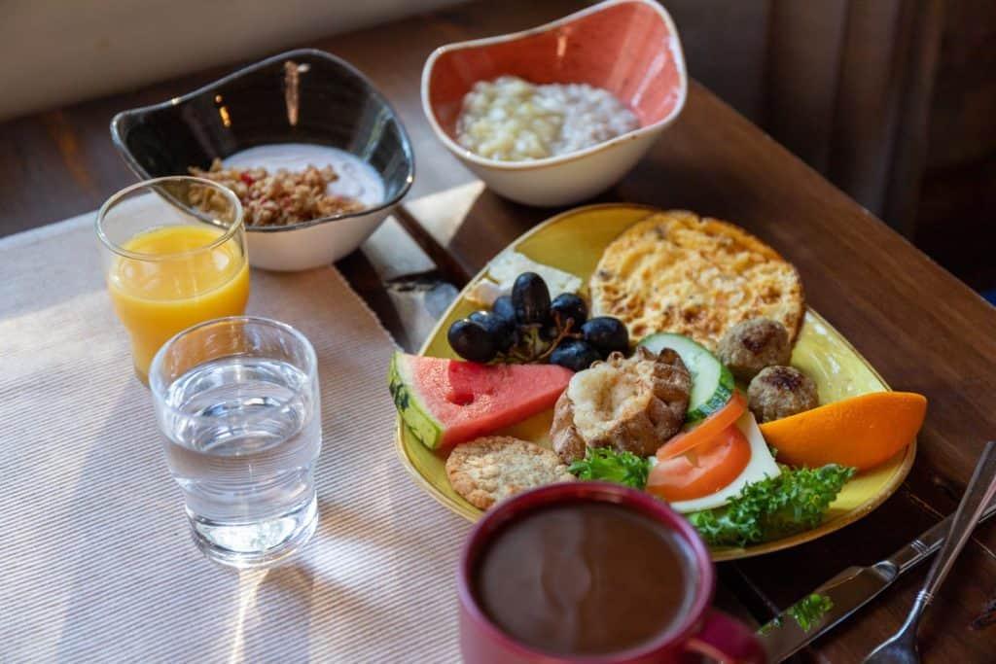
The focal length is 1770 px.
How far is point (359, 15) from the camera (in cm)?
117.8
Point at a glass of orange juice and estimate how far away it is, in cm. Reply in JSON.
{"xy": [172, 258], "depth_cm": 82.1}
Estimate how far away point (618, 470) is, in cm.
75.2
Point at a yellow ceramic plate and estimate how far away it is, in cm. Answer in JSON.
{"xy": [807, 356], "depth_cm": 84.6}
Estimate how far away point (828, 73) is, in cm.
127.4
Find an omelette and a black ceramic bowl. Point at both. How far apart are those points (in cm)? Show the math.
Omelette: pixel (693, 280), depth ≈ 88.8 cm
Black ceramic bowl: pixel (278, 121), depth ≈ 101.0 cm
Difference in the image plane ≈ 24.2 cm
Depth difference = 101.0 - 88.8 = 12.2 cm
Straight-line distance = √(difference in the image plane² + depth difference²) = √(24.2² + 12.2²) = 27.1 cm
